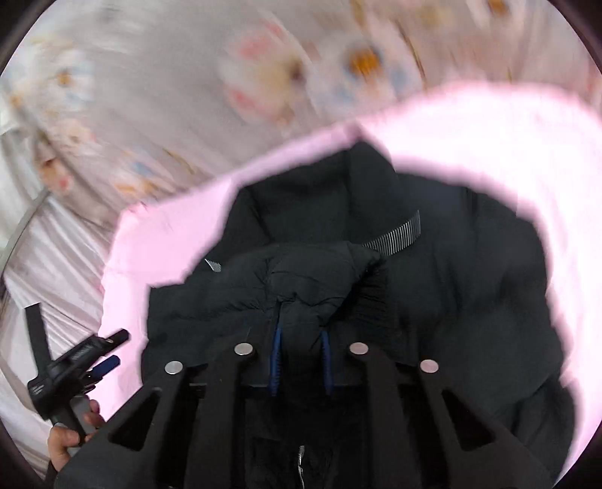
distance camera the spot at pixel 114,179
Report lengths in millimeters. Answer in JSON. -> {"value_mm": 513}
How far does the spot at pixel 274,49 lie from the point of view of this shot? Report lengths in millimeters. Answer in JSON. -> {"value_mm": 266}
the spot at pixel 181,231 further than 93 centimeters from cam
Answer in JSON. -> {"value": false}
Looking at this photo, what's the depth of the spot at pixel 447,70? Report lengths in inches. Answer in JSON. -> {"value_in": 10.4}
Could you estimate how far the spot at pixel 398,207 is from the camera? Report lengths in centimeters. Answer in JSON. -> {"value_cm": 22.1}
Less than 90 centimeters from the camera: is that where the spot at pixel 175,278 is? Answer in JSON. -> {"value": true}
